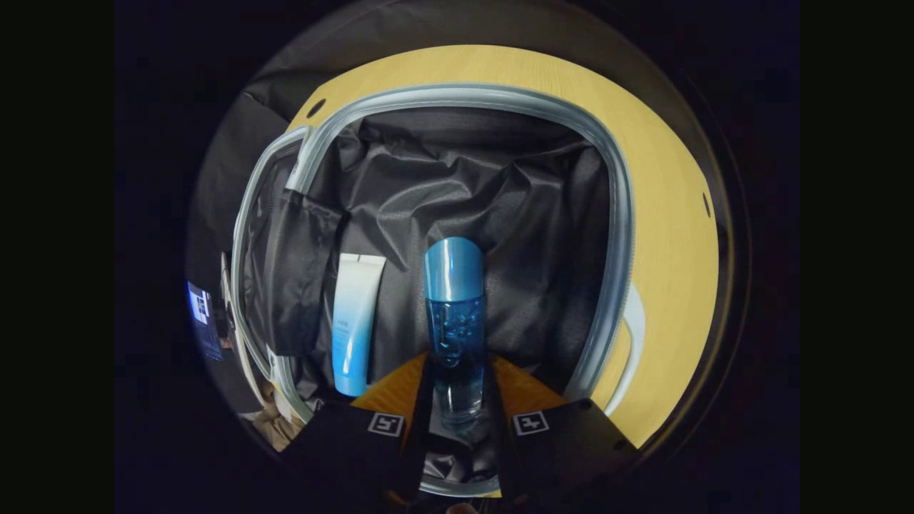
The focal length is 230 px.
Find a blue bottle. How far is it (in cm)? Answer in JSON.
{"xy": [455, 300], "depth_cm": 13.0}
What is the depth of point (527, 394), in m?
0.087
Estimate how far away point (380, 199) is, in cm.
18.6
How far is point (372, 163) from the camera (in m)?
0.192
